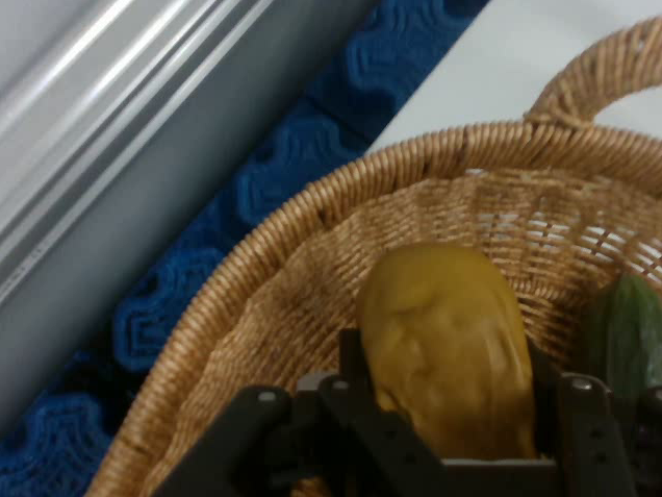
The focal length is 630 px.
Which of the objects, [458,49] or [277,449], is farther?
[458,49]

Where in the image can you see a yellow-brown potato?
(447, 347)

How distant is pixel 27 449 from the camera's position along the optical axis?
526 mm

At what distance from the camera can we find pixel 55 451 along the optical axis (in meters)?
0.524

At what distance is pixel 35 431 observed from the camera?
0.529 metres

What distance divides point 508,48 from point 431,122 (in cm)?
6.3

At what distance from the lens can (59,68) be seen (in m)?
0.321

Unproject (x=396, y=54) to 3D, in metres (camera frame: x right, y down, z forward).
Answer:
(0.062, -0.185, 0.602)

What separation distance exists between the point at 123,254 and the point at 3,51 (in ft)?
0.775

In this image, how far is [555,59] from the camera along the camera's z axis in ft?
1.141

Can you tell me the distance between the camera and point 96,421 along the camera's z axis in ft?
1.744

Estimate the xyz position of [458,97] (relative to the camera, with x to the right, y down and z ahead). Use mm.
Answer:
(69, -82, 344)

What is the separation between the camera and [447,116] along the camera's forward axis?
1.115ft

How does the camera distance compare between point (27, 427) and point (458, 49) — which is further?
point (27, 427)

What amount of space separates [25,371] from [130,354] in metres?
0.082

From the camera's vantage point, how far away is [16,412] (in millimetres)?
524

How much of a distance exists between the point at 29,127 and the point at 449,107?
217 mm
